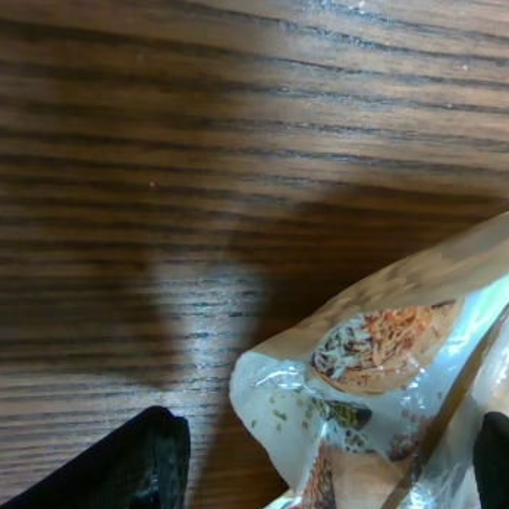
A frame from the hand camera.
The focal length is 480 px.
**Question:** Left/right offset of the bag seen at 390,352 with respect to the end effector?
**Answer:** The side offset from the fingertips to the bag seen at 390,352 works out to 12mm to the right.

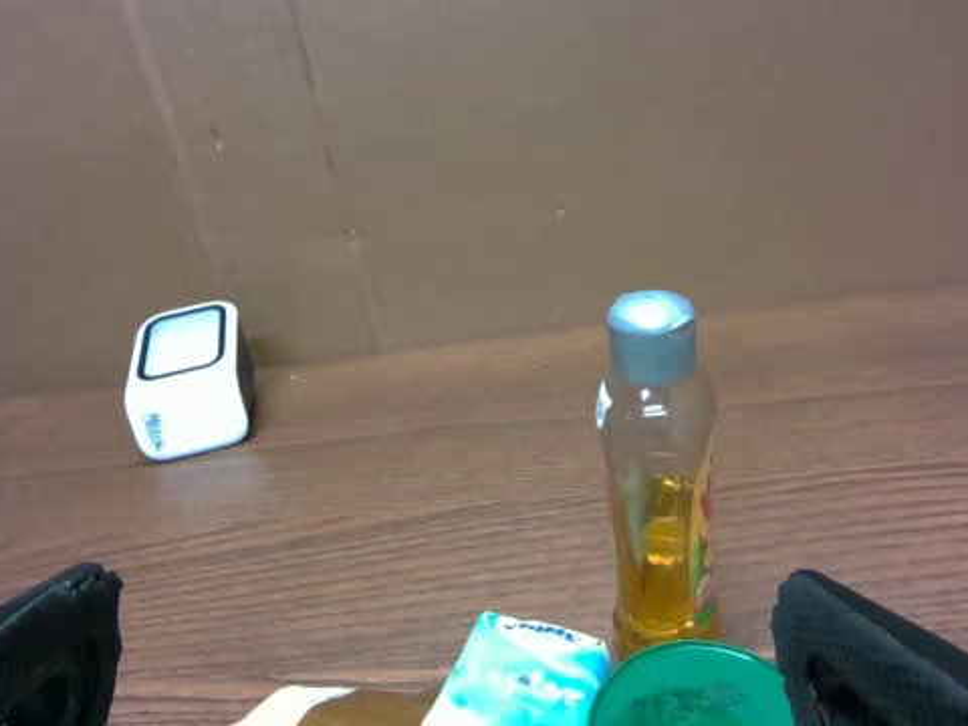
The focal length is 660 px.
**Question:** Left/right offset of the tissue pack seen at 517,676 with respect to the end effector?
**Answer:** The side offset from the fingertips to the tissue pack seen at 517,676 works out to 18mm to the right.

